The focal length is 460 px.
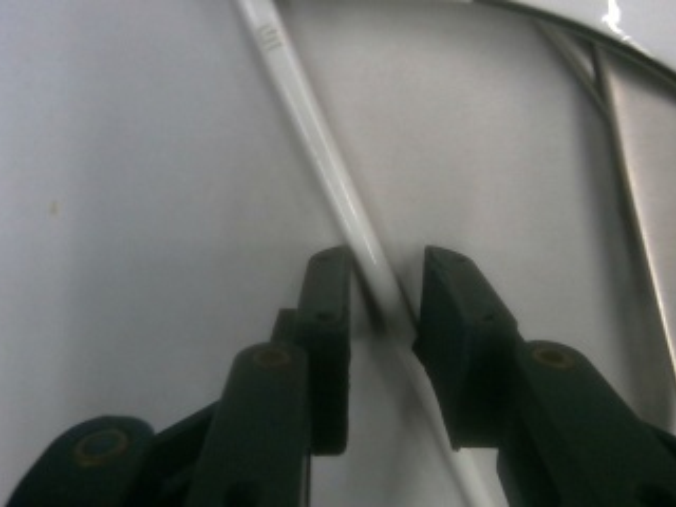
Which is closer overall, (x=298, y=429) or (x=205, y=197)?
(x=298, y=429)

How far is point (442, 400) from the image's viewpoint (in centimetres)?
7.9

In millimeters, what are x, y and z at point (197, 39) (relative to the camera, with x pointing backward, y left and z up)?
(-104, 32, 48)

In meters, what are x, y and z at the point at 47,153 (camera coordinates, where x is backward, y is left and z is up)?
(-0.108, 0.068, 0.023)

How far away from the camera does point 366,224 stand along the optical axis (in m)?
0.108

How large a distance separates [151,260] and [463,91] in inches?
3.28

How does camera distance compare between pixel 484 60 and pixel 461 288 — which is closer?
pixel 461 288

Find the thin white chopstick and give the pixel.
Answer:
(307, 108)

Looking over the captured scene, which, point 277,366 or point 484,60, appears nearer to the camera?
point 277,366

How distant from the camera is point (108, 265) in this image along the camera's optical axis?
11.1cm

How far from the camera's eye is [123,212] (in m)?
0.109

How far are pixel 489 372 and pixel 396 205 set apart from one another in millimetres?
49

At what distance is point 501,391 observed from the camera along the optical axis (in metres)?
0.072

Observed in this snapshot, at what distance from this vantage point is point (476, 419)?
0.074 m

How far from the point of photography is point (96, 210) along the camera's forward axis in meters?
0.109

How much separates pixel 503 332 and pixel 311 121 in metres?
0.064

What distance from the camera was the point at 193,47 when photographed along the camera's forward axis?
0.104 meters

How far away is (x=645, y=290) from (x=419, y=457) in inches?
2.72
